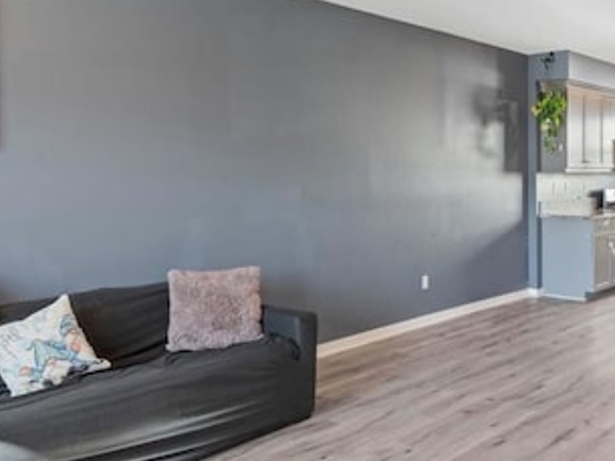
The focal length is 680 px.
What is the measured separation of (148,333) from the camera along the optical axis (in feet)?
12.9

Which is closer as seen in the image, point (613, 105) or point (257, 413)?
point (257, 413)

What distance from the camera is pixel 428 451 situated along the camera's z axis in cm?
331

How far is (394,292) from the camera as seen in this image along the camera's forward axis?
564 cm

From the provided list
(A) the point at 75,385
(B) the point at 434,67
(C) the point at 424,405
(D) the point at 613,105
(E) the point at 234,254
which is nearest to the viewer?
(A) the point at 75,385

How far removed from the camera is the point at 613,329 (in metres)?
5.44

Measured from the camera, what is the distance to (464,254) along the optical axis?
247 inches

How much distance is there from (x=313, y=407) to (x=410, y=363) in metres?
1.12

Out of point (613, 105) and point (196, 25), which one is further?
point (613, 105)

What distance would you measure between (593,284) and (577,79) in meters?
2.16

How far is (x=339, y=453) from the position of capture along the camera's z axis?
3.38m

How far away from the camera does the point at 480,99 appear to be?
6.33 meters

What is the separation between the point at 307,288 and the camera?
5.04 meters

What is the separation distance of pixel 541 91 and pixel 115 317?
4.92 metres

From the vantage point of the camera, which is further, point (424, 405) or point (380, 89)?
point (380, 89)

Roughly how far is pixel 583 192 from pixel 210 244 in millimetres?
4879

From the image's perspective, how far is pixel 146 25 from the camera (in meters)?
4.17

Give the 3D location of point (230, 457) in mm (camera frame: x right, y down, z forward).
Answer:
(-338, 1078, 3449)

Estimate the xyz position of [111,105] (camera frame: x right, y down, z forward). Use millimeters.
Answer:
(-1076, -717, 4064)

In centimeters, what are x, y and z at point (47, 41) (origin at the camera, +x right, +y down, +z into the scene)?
(-134, -101, 382)

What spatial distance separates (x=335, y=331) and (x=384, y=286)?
0.60 m

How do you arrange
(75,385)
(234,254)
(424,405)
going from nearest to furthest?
1. (75,385)
2. (424,405)
3. (234,254)

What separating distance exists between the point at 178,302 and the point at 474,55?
383 cm
